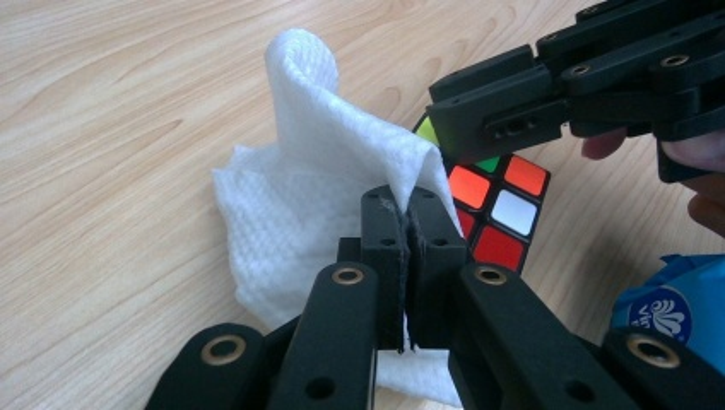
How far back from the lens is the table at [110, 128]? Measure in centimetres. Approximately 19.0 cm
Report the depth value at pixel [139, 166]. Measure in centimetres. Approximately 18.2 cm
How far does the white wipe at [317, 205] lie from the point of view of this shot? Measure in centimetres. Approximately 10.5 cm
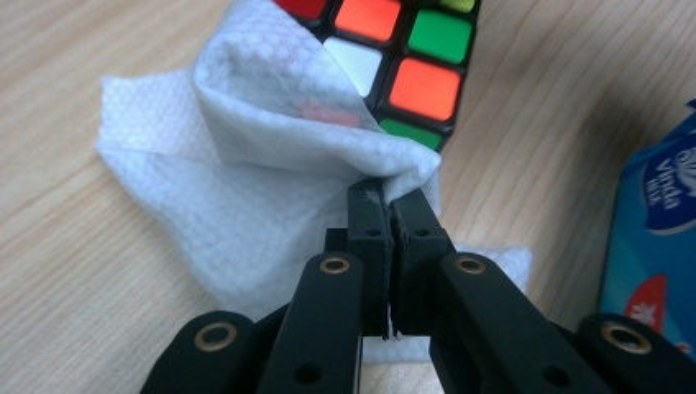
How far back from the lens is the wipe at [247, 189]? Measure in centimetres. Approximately 10.7 cm
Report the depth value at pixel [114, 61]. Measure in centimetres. Approximately 14.5 cm
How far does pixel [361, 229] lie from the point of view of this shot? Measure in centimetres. Approximately 7.4 cm
